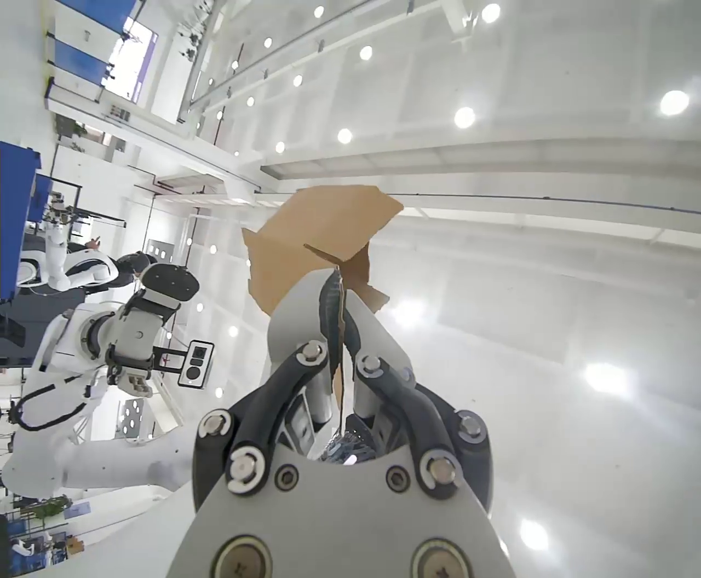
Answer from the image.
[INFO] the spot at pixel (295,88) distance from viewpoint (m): 5.55
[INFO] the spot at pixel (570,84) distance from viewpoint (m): 2.92
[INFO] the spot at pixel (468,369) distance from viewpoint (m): 4.57
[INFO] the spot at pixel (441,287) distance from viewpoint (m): 5.03
